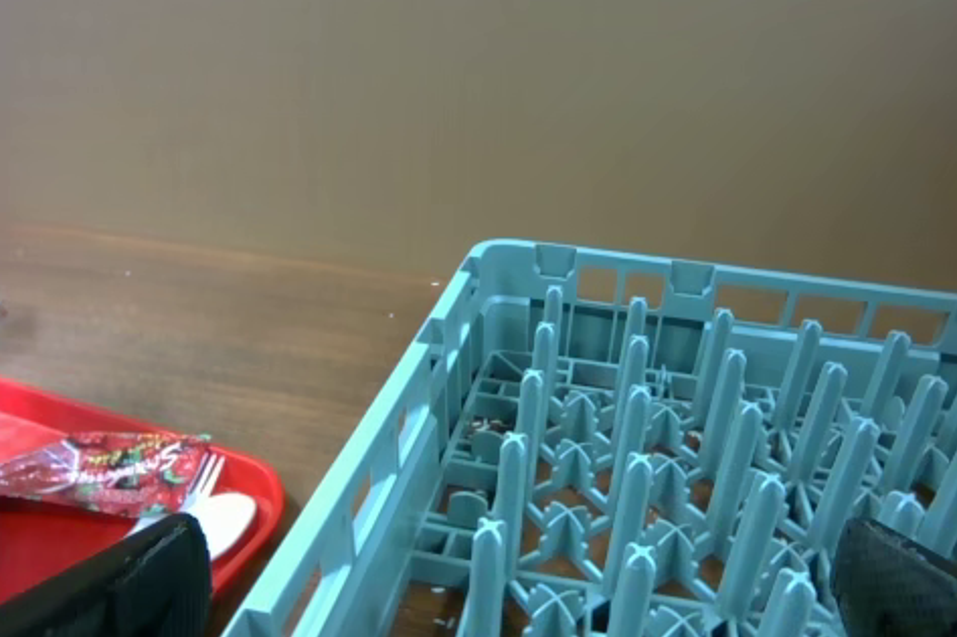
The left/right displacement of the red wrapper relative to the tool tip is 216 mm left.
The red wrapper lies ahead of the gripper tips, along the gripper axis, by 206 mm.
